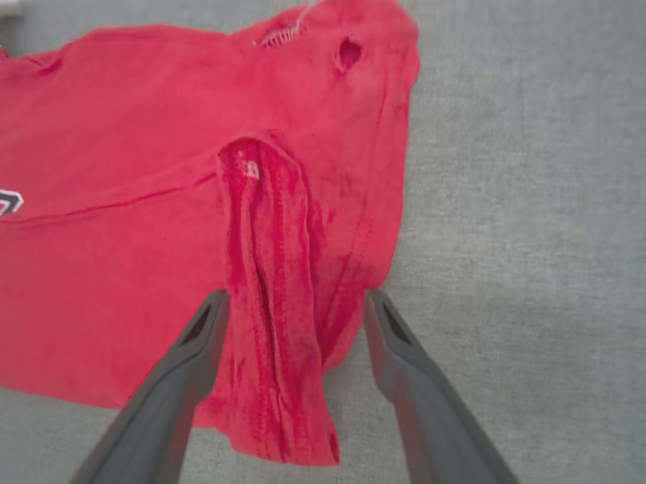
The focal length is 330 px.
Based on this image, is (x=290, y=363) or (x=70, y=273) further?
(x=70, y=273)

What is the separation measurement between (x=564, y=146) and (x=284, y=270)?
130 millimetres

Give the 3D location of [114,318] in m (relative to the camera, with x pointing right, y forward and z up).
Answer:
(-0.109, 0.164, -0.040)

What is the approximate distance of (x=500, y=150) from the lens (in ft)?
0.50

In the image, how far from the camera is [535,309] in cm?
14.1

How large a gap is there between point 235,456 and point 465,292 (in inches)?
5.07

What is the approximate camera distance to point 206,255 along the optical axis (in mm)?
158

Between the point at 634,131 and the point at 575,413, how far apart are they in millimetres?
118

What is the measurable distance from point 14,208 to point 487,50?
274 mm

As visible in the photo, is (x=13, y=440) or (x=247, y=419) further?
(x=13, y=440)

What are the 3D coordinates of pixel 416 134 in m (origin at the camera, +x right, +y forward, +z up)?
(0.043, 0.158, 0.049)

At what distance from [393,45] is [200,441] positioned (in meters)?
0.21

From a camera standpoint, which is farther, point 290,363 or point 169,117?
point 169,117

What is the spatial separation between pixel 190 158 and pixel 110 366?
116 millimetres

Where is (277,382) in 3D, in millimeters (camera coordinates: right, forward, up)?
(-19, 135, -58)

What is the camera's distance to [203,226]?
159 millimetres

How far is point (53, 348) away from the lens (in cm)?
16.8

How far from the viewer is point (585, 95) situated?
0.501ft

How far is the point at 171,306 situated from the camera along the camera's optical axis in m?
0.16

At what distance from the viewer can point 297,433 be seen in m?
0.13

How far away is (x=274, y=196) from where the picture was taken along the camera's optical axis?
0.14 metres
